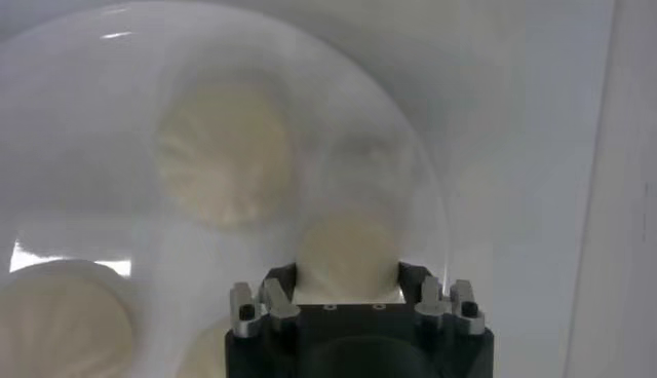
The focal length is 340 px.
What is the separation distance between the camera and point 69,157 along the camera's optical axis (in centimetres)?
18.2

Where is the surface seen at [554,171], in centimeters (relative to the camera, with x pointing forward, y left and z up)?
(28.7, -18.9, 1.9)

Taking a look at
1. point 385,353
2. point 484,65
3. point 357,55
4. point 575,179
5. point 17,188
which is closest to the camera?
point 385,353

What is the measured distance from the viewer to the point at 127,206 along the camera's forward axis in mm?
194

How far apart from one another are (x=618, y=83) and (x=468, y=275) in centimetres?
21.8

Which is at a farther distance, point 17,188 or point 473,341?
point 17,188

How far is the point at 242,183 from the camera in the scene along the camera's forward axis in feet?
0.687

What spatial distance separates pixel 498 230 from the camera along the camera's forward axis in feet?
0.903

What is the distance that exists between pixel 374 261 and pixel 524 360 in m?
0.184

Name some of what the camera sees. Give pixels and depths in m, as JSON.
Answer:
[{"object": "plate", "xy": [92, 206], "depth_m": 0.188}]

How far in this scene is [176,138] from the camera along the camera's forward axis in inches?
7.75

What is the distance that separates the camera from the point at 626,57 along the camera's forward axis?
0.972 feet

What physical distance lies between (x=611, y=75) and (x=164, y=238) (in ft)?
1.249

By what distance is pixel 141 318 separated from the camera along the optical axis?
202 mm

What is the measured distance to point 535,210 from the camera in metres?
0.285

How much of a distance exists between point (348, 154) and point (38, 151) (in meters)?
0.173

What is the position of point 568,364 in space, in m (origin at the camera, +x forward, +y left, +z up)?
(0.312, -0.218, -0.158)

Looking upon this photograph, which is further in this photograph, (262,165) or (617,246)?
(617,246)
